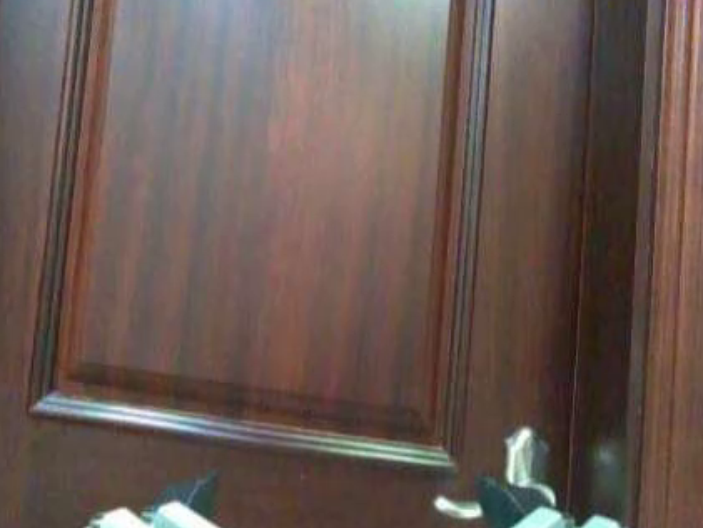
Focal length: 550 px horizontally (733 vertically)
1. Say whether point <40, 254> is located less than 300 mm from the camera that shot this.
no
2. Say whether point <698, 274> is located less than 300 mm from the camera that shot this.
no
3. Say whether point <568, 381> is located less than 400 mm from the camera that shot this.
no
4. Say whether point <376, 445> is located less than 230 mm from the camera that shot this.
no
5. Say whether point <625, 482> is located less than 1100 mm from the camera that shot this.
yes
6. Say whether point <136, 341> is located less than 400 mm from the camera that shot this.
no
